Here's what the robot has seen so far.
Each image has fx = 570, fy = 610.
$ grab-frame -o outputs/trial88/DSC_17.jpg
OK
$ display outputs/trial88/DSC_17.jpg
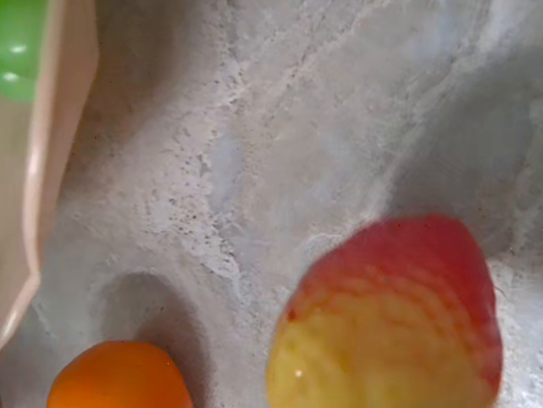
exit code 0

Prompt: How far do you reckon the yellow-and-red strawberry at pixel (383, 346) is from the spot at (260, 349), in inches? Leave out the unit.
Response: 3.2

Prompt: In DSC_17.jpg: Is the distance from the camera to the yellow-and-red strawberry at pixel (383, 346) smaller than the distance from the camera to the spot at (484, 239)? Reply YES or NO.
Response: YES

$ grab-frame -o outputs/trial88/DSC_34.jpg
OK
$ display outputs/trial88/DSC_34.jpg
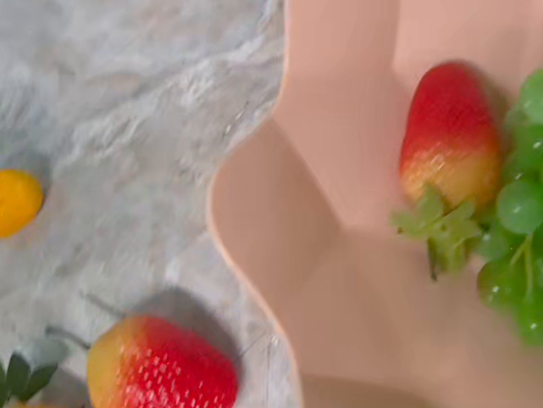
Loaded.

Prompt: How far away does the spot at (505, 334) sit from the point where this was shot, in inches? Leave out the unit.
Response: 8.3

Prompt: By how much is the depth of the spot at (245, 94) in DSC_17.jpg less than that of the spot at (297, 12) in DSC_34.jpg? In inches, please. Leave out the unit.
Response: 2.6

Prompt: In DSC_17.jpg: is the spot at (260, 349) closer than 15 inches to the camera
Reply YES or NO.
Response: YES

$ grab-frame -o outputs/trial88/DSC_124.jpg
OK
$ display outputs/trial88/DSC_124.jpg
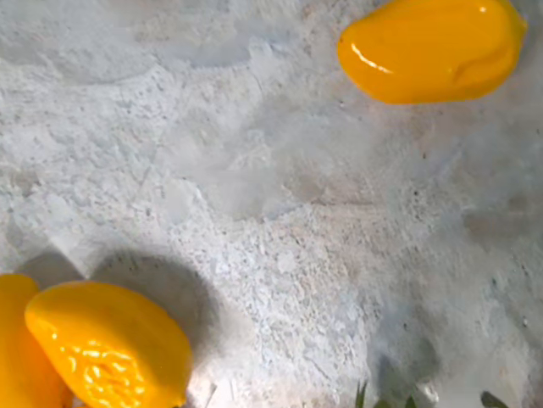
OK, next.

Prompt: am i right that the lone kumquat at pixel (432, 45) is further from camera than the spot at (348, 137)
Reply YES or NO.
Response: NO

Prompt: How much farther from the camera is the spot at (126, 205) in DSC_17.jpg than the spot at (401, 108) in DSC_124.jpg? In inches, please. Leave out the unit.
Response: 1.7

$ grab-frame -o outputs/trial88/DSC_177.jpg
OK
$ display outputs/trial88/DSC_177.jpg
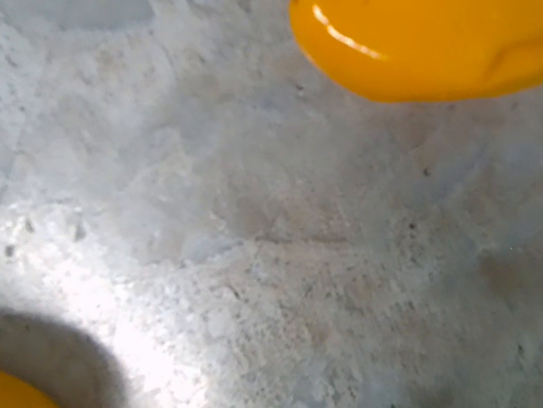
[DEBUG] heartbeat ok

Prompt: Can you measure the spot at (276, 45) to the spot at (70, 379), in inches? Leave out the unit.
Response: 2.6

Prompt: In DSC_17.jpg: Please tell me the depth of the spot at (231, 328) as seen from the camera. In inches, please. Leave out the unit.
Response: 6.5

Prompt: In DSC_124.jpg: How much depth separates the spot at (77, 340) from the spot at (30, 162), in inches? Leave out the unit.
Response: 0.8

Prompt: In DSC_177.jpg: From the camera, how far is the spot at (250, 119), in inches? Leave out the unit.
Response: 3.6

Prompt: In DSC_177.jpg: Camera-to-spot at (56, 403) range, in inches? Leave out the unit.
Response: 4.1

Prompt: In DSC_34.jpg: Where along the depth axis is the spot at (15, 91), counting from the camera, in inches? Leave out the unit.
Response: 12.8

